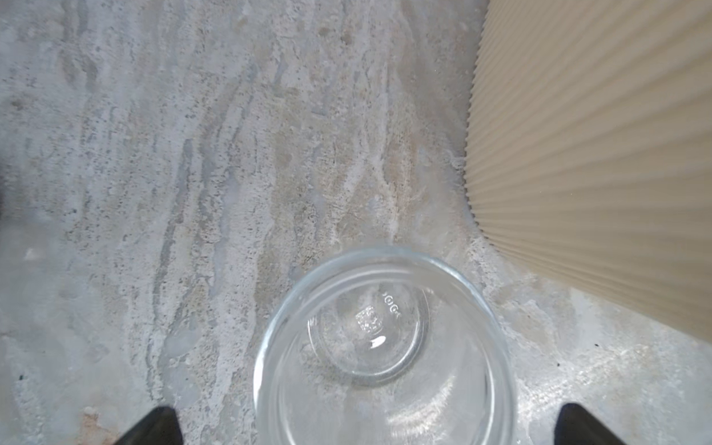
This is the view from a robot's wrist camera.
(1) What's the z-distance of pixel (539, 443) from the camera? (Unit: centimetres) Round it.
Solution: approx. 21 cm
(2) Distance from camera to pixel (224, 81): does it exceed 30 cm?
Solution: no
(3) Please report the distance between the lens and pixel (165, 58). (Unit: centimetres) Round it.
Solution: approx. 21 cm
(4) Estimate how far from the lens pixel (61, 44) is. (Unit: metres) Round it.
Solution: approx. 0.21 m
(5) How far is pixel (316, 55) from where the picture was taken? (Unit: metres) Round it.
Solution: approx. 0.21 m
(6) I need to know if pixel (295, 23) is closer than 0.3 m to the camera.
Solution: yes
